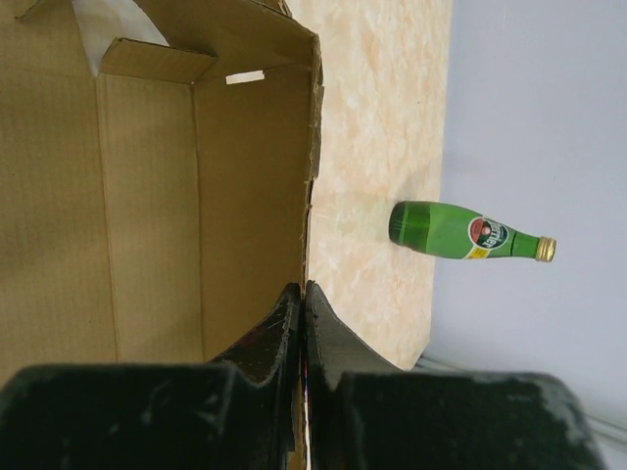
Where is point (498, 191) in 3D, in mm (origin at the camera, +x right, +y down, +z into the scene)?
(296, -75, 612)

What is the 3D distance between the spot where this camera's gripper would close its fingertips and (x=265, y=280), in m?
0.049

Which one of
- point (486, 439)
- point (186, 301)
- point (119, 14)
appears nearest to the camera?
point (486, 439)

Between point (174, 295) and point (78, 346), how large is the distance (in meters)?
0.055

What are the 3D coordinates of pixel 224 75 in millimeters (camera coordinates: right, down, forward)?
(-43, -79, 186)

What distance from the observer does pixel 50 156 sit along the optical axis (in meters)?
0.169

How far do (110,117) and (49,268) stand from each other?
0.253 feet

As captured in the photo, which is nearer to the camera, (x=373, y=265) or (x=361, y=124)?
(x=361, y=124)

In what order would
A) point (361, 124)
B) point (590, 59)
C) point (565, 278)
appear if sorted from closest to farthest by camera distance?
1. point (361, 124)
2. point (590, 59)
3. point (565, 278)

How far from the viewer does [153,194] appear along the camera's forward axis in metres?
0.208

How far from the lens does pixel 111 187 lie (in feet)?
0.631

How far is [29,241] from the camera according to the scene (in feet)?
0.556

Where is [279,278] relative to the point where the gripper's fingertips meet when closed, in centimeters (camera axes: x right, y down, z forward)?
(-1.3, -0.1, 3.6)

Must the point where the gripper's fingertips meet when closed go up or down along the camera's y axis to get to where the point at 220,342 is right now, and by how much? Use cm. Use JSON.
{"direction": "down", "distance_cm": 4.3}

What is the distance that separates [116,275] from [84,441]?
0.194 m

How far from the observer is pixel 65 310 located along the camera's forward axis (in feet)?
0.613

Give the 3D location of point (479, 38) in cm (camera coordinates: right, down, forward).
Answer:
(24.2, -29.1, 55.3)

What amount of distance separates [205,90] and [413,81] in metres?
0.362

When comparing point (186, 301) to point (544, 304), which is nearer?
point (186, 301)

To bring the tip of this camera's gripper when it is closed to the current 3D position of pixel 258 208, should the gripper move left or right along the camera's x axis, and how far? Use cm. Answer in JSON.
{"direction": "left", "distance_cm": 2.3}

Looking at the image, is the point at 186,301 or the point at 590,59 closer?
the point at 186,301

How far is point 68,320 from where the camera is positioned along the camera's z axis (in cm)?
18.9

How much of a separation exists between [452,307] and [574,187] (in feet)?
0.992

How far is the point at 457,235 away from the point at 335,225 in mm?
159

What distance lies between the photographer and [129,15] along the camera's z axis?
0.616ft

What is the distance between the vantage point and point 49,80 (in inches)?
6.40

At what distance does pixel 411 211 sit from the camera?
49.3 centimetres
